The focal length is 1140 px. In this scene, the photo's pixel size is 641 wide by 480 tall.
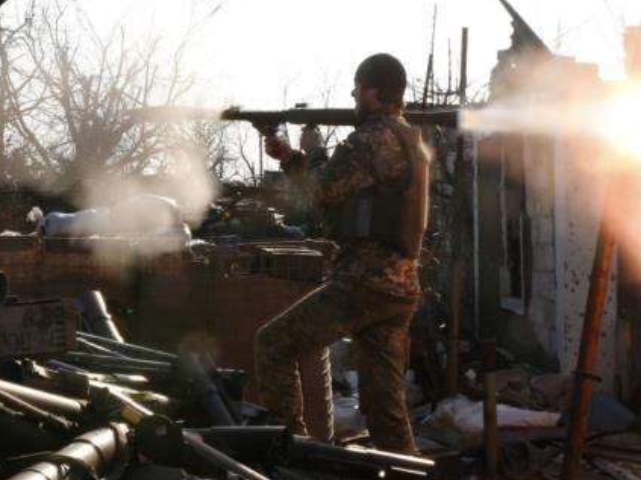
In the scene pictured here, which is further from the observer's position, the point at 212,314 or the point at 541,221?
the point at 541,221

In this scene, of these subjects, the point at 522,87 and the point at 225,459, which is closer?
the point at 225,459

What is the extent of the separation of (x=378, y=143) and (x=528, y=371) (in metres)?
7.11

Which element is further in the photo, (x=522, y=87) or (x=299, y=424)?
(x=522, y=87)

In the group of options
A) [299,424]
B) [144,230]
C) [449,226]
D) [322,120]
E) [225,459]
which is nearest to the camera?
[225,459]

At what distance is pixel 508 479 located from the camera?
8.30 metres

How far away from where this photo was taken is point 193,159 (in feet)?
96.3

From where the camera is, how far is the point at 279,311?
26.2ft

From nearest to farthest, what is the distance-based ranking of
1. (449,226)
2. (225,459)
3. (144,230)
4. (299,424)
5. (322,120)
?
(225,459) → (299,424) → (322,120) → (144,230) → (449,226)

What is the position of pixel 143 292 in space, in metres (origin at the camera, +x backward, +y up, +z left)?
(-7.95, -0.37, 1.22)

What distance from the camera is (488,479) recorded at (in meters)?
8.21

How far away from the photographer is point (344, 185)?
5.46 metres

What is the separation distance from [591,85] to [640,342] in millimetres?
2553

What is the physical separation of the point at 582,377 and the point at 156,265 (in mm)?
3386

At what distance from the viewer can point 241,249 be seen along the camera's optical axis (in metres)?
8.32

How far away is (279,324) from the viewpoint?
5384mm

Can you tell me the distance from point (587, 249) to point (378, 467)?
7.34 m

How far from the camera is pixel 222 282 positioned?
803cm

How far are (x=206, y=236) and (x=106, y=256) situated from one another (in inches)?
245

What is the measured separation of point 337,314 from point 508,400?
563cm

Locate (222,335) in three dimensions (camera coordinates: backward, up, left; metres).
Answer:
(-8.04, -0.67, 0.69)

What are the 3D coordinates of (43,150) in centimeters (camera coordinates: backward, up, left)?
(-2650, 207, 639)

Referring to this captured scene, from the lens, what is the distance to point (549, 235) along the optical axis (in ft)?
39.2
